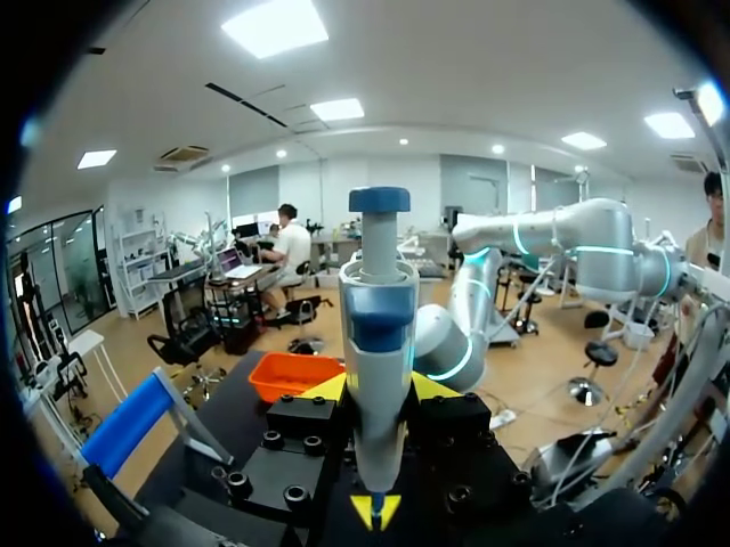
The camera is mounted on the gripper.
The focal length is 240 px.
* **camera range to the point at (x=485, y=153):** 4211 mm
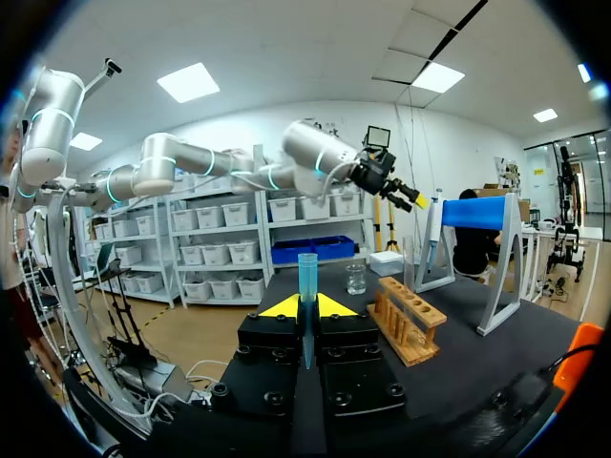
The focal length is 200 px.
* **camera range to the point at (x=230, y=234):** 2479 mm
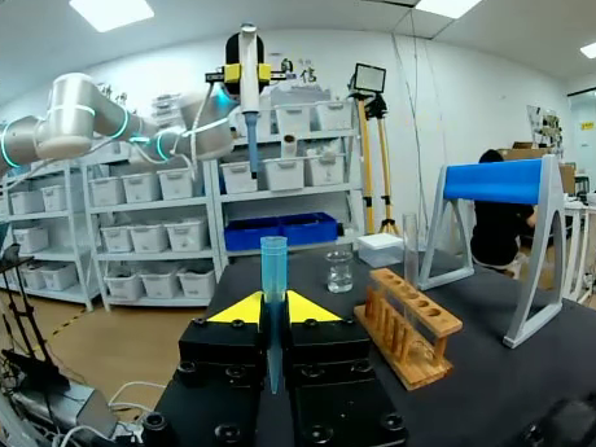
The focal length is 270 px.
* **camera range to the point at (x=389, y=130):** 2584 mm
